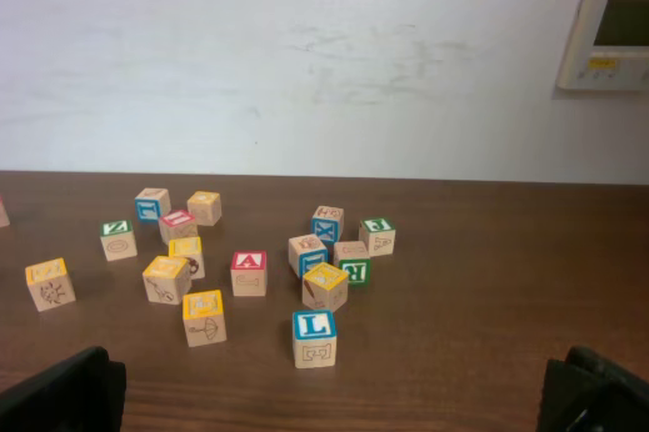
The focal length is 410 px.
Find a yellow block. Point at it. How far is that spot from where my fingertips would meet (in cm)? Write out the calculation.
Where the fingertips would meet: at (310, 372), depth: about 9.5 cm
Yellow block: at (203, 305), depth: about 32.2 cm
Forward = object depth - fingertip depth = 32.2 - 9.5 = 22.7 cm
Right of the fingertips: about -8.6 cm
Down from the fingertips: about 3.0 cm
Distance = sqrt(forward^2 + right^2 + down^2) = sqrt(22.7^2 + (-8.6)^2 + 3.0^2) = 24.5 cm
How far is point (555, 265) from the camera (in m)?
0.432
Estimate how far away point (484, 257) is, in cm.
44.4
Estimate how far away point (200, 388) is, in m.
0.290
